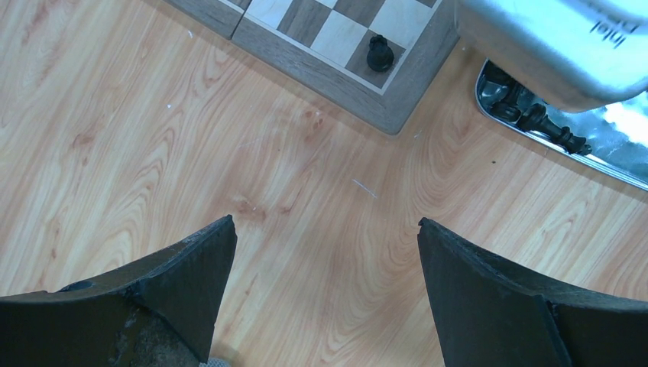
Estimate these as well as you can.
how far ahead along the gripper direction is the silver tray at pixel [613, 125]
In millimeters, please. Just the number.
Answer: 85
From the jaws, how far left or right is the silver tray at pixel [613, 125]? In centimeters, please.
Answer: 18.6 right
